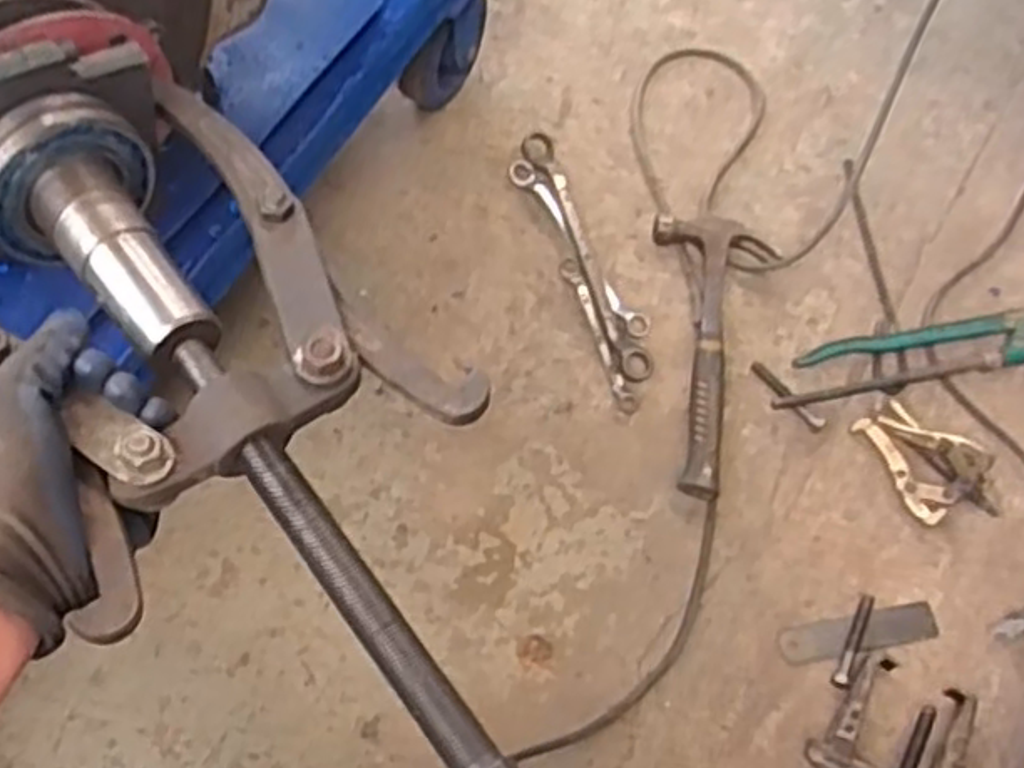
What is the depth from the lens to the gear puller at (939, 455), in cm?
98.3
